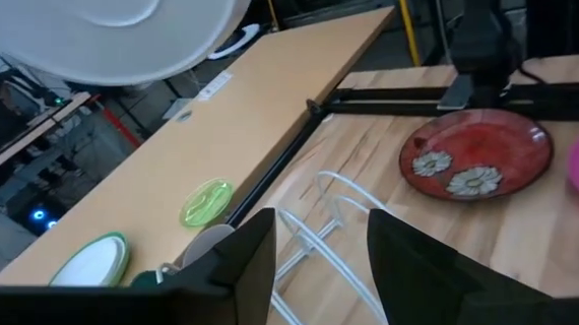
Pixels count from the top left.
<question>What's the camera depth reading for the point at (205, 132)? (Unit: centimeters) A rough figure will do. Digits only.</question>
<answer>114</answer>
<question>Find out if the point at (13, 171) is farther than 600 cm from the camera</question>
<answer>No</answer>
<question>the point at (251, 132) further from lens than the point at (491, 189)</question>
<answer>Yes</answer>
